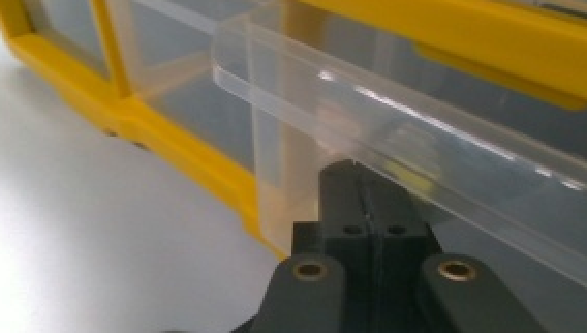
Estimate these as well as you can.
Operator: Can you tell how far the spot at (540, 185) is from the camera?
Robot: 6.6 cm
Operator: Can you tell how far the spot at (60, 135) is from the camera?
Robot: 25.5 cm
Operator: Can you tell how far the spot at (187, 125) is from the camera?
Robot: 21.1 cm
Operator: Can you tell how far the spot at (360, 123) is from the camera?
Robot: 8.6 cm
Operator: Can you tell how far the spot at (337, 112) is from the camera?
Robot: 8.9 cm
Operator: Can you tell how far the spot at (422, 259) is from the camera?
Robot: 8.0 cm
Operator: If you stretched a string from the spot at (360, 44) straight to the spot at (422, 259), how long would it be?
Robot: 6.8 cm
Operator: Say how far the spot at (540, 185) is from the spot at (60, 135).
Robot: 25.2 cm
